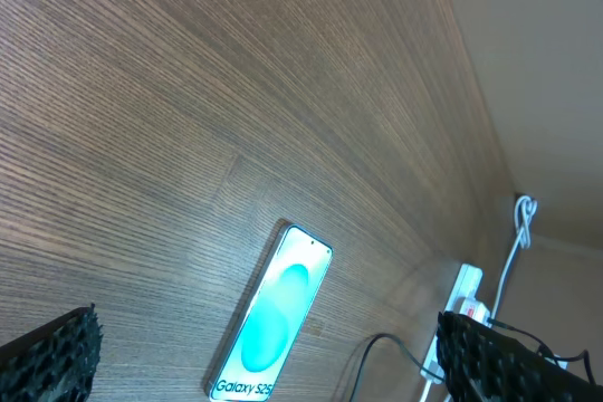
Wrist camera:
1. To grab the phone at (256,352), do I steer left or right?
For alignment with the phone at (256,352), the direction of travel is left.
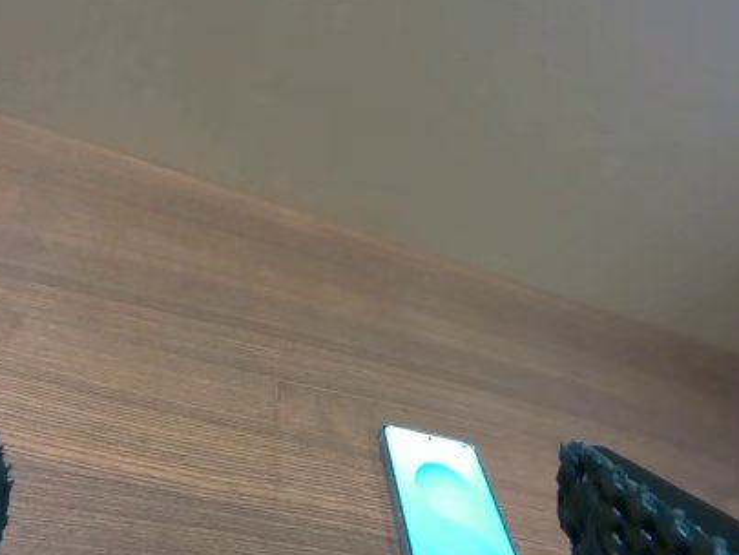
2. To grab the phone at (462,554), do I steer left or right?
For alignment with the phone at (462,554), the direction of travel is right.
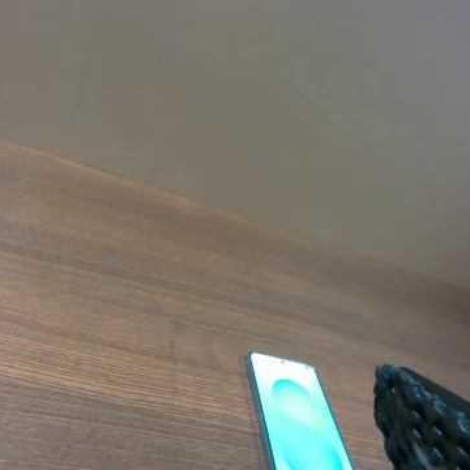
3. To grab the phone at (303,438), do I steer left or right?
For alignment with the phone at (303,438), the direction of travel is right.
